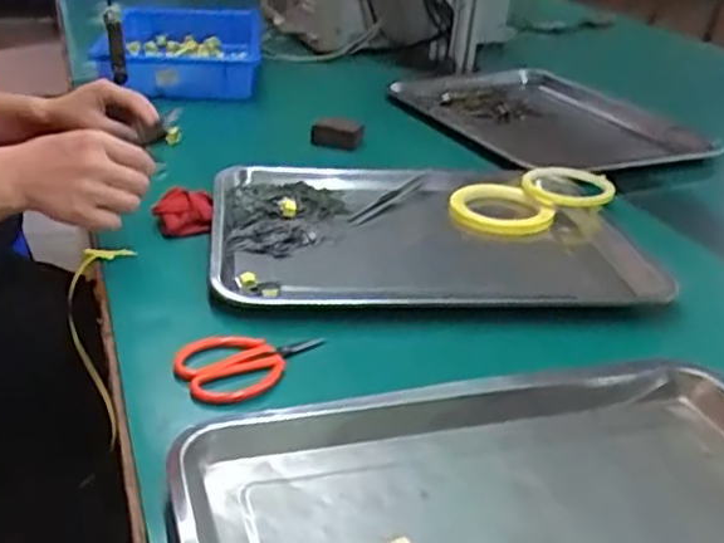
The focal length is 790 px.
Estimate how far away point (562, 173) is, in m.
0.843
